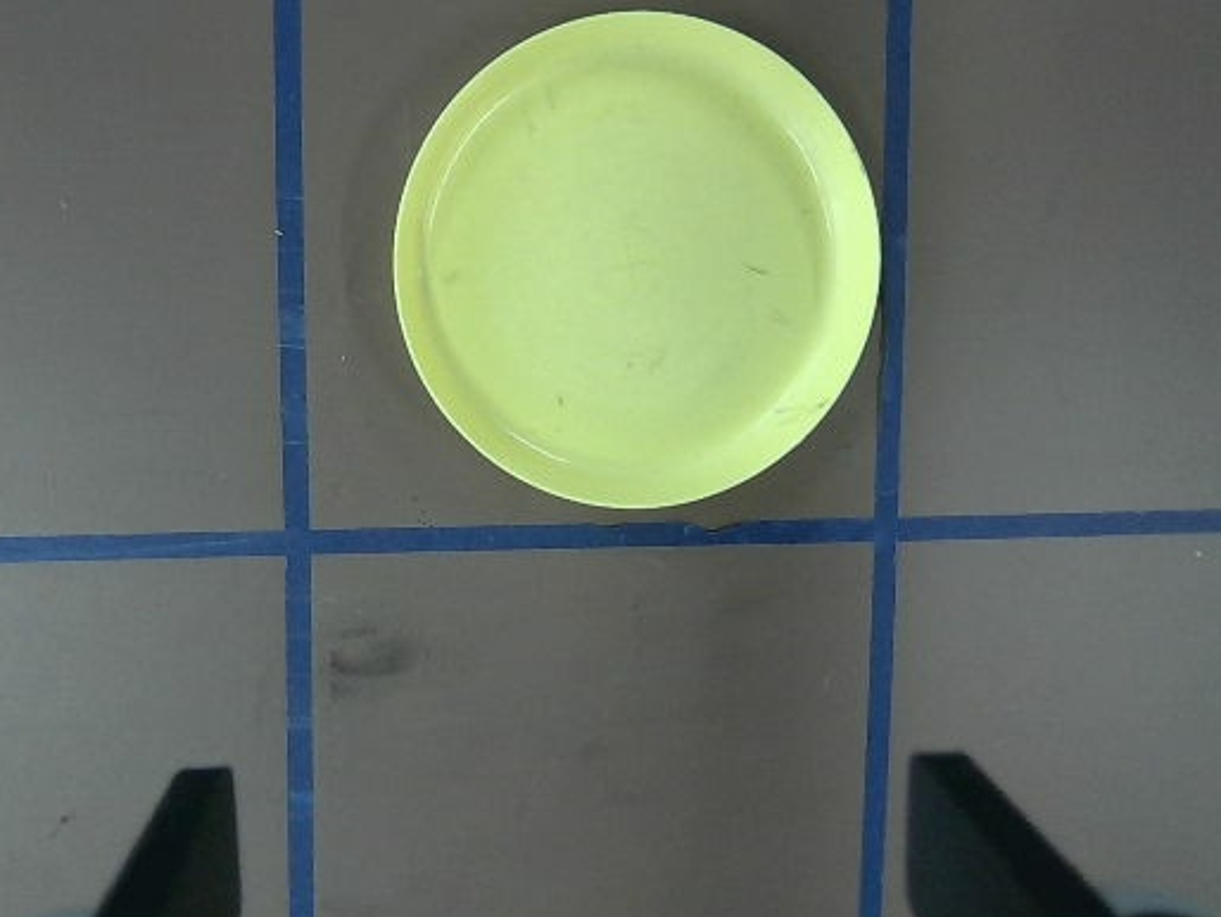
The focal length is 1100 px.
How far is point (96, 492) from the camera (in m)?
0.42
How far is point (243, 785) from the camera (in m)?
0.44
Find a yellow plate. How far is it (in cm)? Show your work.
Position in the image: (640, 257)
Edges: (636, 13), (636, 509)
Apparent span = 509 − 13 = 496 px
True span ≈ 18.9 cm
Depth = focal length × true span / apparent span = 1100 × 18.9 / 496 = 41.9 cm
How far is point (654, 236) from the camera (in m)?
0.43
